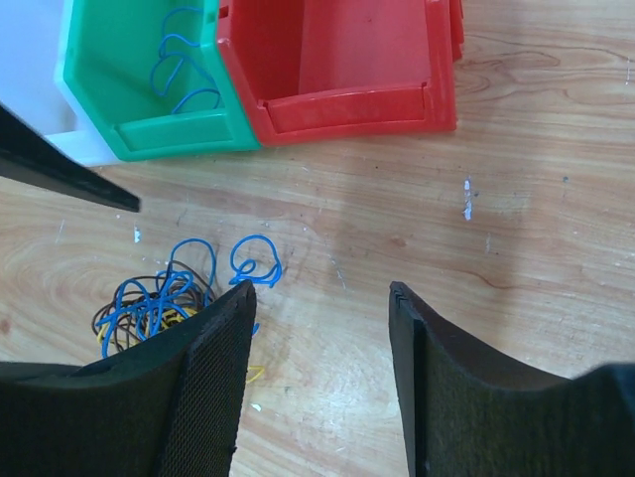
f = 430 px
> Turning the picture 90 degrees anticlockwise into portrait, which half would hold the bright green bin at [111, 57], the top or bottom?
Bottom
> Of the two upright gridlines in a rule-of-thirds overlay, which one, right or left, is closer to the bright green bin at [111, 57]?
Left
